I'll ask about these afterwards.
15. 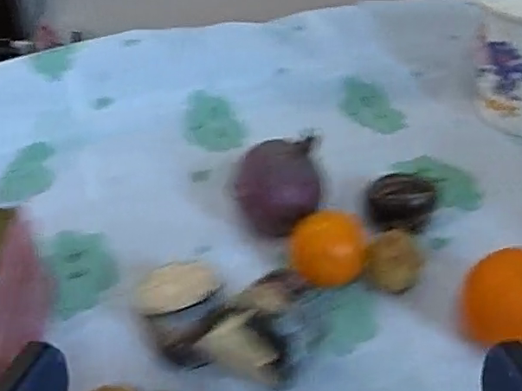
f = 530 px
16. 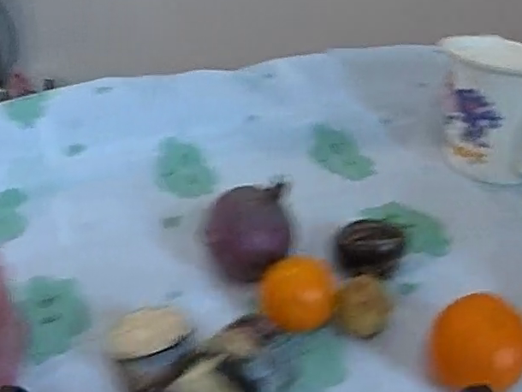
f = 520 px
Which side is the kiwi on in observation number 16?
right
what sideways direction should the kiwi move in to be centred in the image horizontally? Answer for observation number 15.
left
